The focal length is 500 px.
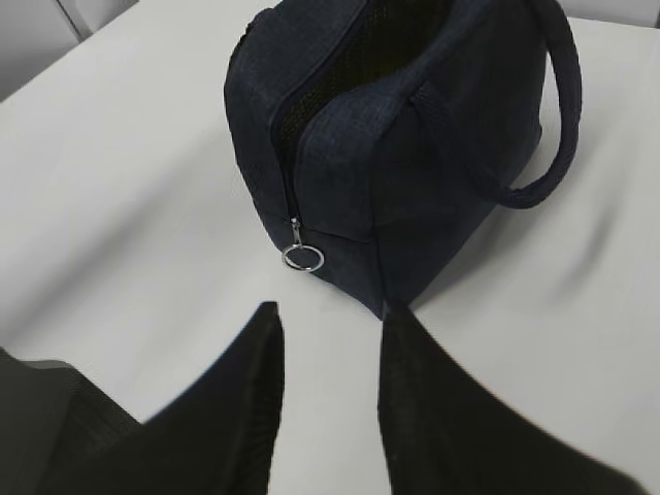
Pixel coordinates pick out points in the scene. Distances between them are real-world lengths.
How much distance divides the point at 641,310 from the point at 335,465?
22.7cm

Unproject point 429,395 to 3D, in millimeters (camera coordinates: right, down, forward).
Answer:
(15, 26, 79)

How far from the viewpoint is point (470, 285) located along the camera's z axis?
38.3 cm

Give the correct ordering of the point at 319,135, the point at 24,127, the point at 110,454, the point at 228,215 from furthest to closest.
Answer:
the point at 24,127 > the point at 228,215 > the point at 319,135 > the point at 110,454

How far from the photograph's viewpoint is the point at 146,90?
2.204 feet

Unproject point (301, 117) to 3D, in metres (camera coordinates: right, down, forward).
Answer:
(-0.017, -0.062, 0.279)

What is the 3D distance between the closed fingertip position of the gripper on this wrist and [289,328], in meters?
0.283

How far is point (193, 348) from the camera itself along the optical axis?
40.7 centimetres

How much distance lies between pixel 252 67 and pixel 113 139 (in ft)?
1.282

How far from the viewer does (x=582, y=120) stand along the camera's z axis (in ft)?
1.509

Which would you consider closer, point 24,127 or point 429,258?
point 429,258

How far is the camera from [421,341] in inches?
3.77

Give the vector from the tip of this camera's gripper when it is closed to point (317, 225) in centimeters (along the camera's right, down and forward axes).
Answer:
(-0.9, -2.8, 20.4)

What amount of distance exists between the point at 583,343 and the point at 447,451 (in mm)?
315

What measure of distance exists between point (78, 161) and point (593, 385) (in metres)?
0.574

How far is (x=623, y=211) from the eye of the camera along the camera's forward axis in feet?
1.283

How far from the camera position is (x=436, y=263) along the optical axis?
14.06 inches

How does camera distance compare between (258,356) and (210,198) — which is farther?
(210,198)

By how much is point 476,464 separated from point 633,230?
381 millimetres

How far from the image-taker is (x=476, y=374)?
1.118ft

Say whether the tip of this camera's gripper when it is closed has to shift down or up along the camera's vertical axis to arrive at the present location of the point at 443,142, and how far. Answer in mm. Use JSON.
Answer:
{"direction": "up", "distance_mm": 72}

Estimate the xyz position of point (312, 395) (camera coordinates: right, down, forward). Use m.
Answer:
(-0.014, 0.118, 0.359)

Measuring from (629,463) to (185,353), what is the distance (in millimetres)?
311

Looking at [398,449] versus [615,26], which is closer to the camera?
[398,449]

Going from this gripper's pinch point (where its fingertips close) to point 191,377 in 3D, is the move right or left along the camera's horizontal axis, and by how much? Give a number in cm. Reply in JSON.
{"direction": "left", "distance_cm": 10.7}

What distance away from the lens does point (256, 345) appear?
0.093 m

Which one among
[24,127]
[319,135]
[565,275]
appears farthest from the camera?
[24,127]
